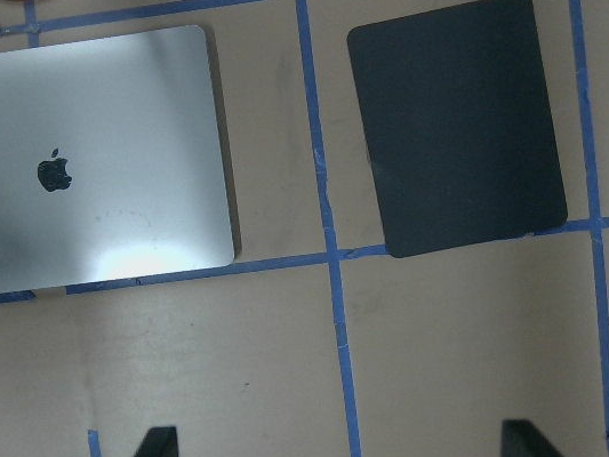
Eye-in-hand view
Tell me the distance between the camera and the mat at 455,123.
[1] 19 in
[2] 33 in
[1]
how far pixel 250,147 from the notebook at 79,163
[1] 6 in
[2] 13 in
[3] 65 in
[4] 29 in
[1]
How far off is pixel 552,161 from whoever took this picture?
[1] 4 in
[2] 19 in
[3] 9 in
[2]
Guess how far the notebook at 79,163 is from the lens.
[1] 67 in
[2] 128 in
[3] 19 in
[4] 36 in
[3]
